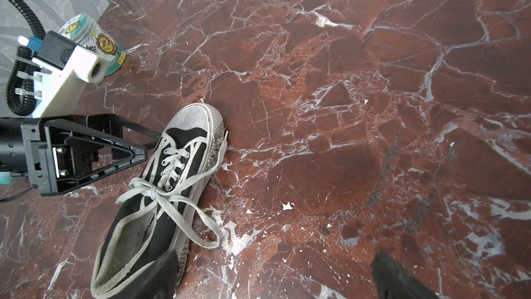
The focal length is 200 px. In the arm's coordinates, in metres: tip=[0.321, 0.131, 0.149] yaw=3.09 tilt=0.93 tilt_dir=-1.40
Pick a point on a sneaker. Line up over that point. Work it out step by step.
Sneaker: pixel (169, 188)
Spot straight below the gripper: (306, 252)
Offset right in the picture ≈ -0.167 m
Offset up in the picture ≈ 0.069 m
Picture right, in the arm's axes = (cos(yaw), sin(yaw)) = (cos(3.09), sin(3.09)) = (-0.999, 0.052)
Picture up, in the arm's axes = (-sin(yaw), cos(yaw)) = (-0.052, -0.999)
Move = offset right × picture right + offset up × picture up = -0.167 × (-0.999, 0.052) + 0.069 × (-0.052, -0.999) = (0.163, -0.078) m
Goal = tip + move = (0.321, 0.131) + (0.163, -0.078) = (0.484, 0.053) m
Length of the move = √(0.163² + (-0.078)²) = 0.181 m
Lined up before moving (within 0.02 m)? 0.181 ≥ 0.02, so no
